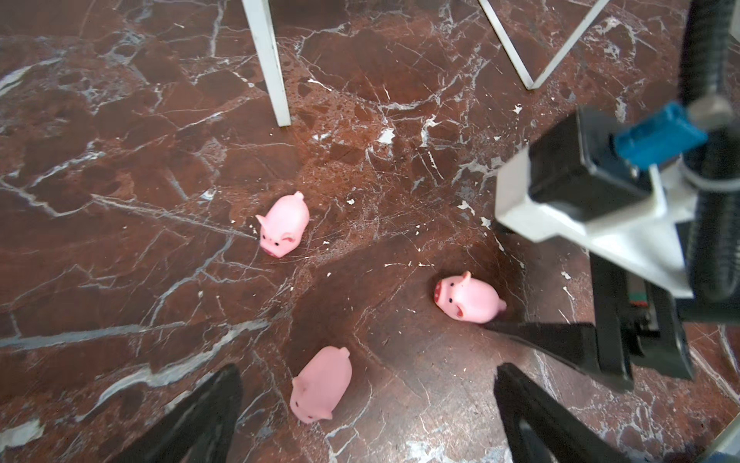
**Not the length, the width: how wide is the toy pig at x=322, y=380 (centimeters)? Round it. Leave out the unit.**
3

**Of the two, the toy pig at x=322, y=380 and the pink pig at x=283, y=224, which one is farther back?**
pink pig

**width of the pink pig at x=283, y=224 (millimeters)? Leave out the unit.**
44

